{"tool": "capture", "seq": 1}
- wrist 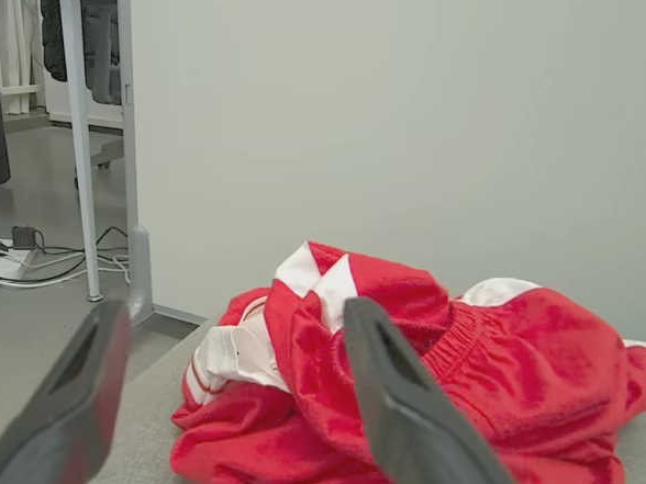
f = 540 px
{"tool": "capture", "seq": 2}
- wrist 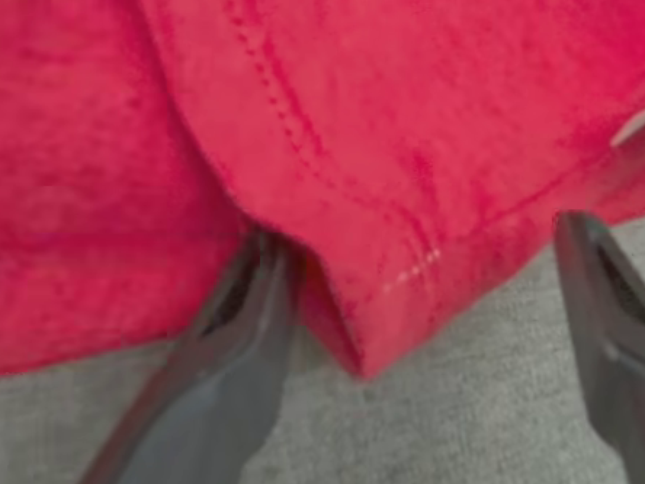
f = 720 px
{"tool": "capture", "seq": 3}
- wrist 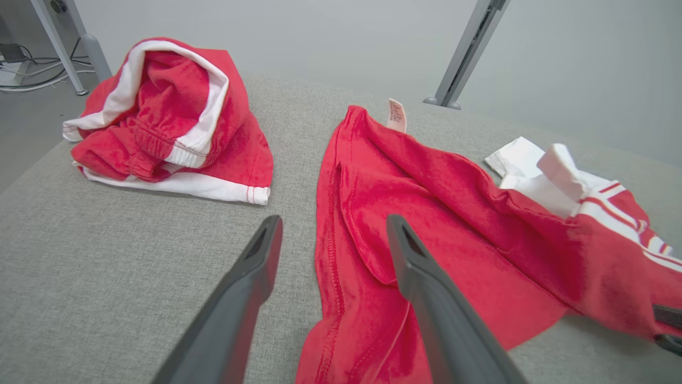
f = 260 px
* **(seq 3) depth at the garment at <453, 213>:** 23.7cm
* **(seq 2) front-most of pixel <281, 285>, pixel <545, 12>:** Pixel <281, 285>
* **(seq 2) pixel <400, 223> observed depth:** 10.1cm
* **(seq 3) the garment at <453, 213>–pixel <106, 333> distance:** 26.4cm
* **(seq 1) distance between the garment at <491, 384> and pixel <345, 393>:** 7.3cm
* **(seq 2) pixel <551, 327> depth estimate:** 11.9cm
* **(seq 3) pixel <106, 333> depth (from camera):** 14.9cm
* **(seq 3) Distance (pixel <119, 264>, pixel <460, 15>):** 73.0cm
